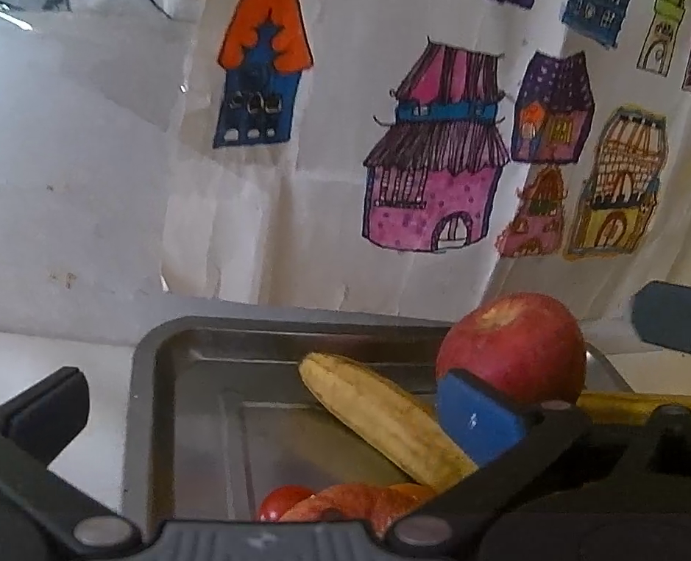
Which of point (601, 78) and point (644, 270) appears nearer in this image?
point (601, 78)

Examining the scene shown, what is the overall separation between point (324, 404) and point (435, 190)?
0.416 feet

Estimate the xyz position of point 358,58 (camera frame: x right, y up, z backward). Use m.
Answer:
(0.008, 0.106, -0.246)

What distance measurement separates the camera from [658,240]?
363 millimetres

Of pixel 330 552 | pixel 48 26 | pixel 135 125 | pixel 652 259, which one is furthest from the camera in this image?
pixel 652 259

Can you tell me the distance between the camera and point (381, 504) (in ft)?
0.56

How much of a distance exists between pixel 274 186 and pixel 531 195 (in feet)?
0.48

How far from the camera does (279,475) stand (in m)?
0.24

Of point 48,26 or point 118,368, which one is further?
point 118,368

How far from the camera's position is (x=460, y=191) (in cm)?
29.1

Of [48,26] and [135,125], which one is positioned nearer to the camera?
[48,26]

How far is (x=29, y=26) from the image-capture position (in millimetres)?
197

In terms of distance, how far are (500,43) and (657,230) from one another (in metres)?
0.20

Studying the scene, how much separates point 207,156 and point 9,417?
0.18 meters

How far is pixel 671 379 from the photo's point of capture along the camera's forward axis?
377 mm

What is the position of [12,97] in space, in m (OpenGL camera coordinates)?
(-0.155, 0.086, -0.211)

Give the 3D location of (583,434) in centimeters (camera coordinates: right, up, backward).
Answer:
(4.4, -2.8, -9.0)

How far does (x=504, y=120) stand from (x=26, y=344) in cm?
28.8

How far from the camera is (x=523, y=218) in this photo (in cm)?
30.5

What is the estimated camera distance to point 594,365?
0.35 m

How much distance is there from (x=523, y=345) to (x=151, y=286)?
19.0cm

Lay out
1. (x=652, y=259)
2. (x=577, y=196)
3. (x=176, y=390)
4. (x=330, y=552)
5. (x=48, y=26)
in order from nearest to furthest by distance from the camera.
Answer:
(x=330, y=552) → (x=48, y=26) → (x=176, y=390) → (x=577, y=196) → (x=652, y=259)

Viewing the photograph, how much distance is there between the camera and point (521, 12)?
249 millimetres
